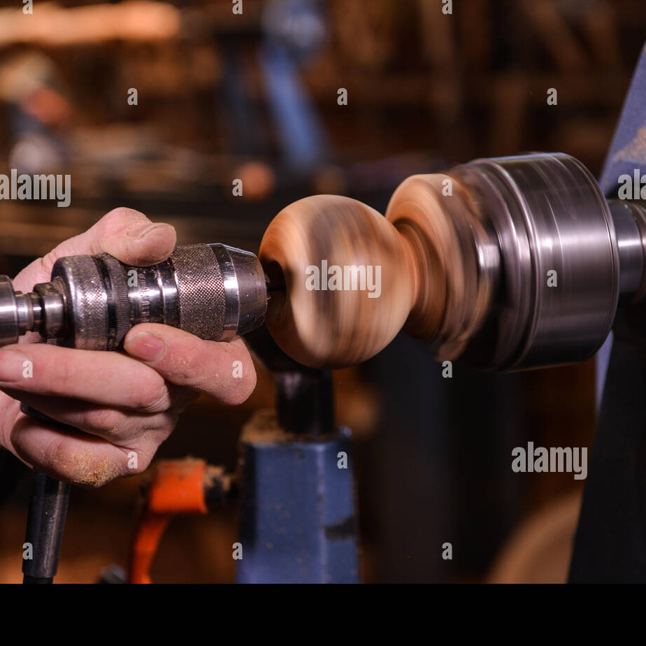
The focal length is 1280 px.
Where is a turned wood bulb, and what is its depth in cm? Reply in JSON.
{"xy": [368, 274], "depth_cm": 63.9}
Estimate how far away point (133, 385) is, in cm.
60.6
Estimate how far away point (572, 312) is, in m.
0.664
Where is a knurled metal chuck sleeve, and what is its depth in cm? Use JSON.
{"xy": [152, 297], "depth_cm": 60.8}
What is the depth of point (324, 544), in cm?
70.6
